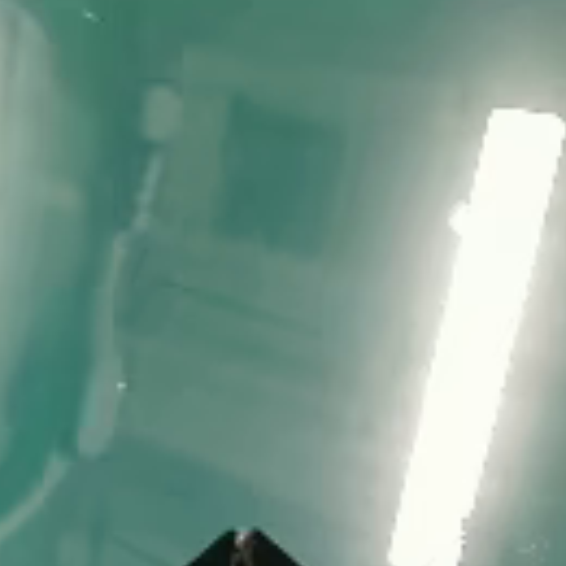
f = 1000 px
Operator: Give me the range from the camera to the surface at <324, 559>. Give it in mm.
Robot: I'd estimate 403 millimetres.
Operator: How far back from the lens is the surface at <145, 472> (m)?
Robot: Somewhere near 0.447 metres.
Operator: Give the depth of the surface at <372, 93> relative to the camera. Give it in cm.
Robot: 38.7 centimetres or so.
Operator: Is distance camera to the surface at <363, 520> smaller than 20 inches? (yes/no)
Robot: Yes.
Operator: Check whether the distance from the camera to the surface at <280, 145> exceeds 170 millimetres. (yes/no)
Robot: Yes.
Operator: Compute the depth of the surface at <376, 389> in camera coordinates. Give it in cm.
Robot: Estimated at 38.9 centimetres.
